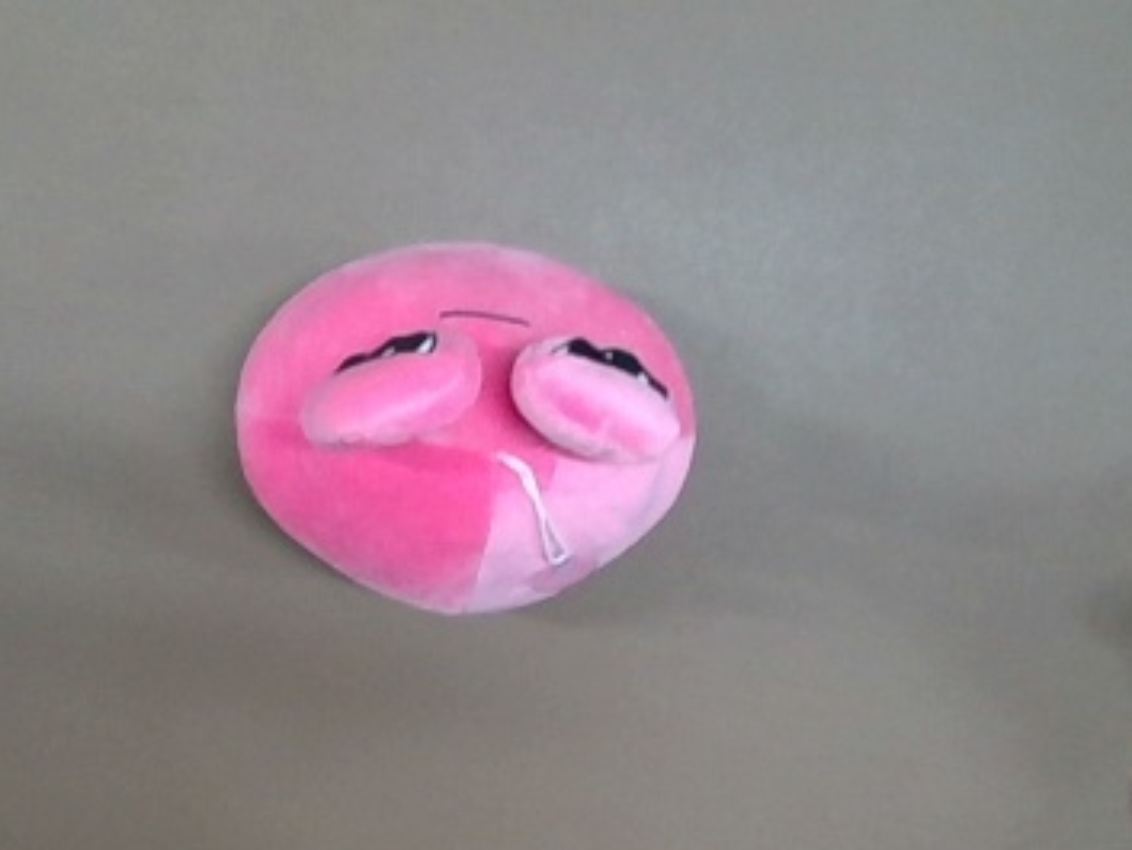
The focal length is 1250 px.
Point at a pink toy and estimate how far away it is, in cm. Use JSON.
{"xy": [466, 428], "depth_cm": 46.3}
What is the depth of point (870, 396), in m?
0.590
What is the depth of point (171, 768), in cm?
63.1
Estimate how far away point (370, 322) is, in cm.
49.2
